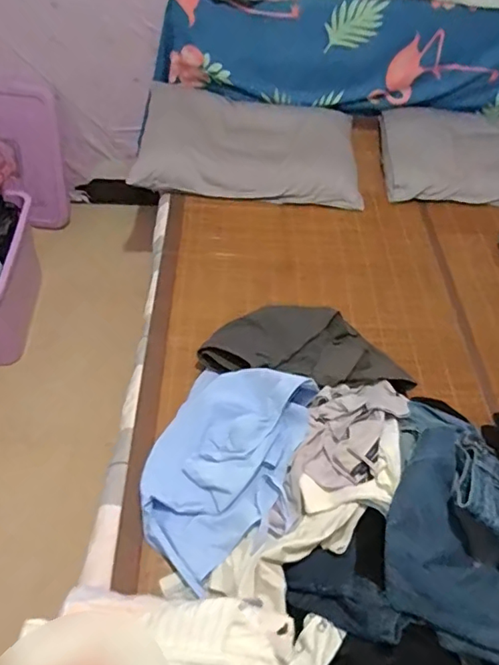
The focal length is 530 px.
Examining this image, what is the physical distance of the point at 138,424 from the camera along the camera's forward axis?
1043 millimetres

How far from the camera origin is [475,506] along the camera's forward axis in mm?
750

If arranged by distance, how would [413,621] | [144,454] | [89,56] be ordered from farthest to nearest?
[89,56], [144,454], [413,621]

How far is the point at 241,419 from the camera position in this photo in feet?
3.234

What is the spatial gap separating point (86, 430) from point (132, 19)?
134.1 centimetres

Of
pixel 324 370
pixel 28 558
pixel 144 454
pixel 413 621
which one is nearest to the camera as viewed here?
pixel 413 621

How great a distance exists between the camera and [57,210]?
213.4cm

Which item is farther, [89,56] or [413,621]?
[89,56]

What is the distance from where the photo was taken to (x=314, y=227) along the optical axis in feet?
5.154

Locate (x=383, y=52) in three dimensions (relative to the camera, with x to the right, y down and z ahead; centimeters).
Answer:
(43.1, -90.0, 170.3)

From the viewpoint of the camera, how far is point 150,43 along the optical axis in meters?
1.815

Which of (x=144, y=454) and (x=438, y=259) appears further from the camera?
(x=438, y=259)

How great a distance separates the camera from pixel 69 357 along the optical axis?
1.631 m

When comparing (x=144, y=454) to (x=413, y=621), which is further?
(x=144, y=454)

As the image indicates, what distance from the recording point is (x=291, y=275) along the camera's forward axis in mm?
1453

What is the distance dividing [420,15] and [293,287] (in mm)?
982

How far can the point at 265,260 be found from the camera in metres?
1.472

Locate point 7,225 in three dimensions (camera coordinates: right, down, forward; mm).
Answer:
(-774, -343, 1692)

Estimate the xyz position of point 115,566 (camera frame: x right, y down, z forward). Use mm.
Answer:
(-227, 396, 897)

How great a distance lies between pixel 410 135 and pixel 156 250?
94.9 centimetres

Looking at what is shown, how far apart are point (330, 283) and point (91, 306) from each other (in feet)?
2.494

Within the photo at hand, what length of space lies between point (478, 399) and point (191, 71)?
1350 millimetres

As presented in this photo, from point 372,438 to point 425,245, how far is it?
31.94 inches
